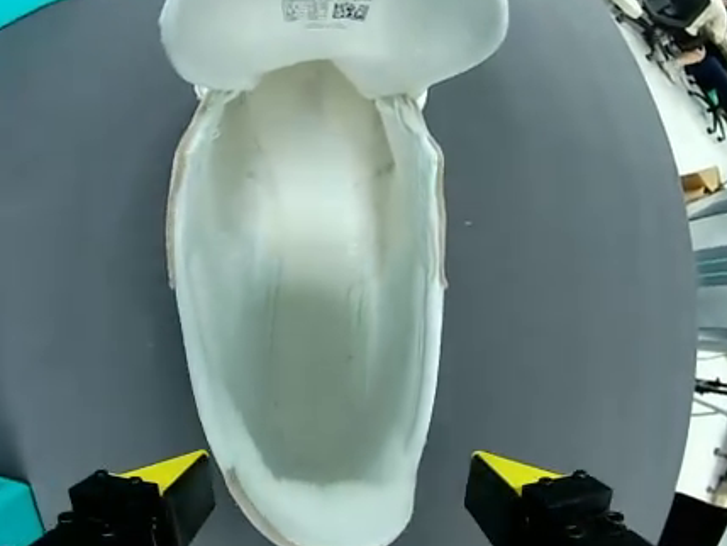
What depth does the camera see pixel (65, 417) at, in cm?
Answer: Roughly 14.5 cm from the viewpoint.
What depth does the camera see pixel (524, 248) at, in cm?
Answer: Roughly 22.8 cm from the viewpoint.
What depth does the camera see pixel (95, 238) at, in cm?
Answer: Roughly 16.6 cm from the viewpoint.
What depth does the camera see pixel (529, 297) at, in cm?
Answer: Roughly 22.4 cm from the viewpoint.
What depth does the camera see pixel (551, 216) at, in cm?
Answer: Roughly 23.9 cm from the viewpoint.
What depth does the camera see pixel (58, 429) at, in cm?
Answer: Roughly 14.2 cm from the viewpoint.
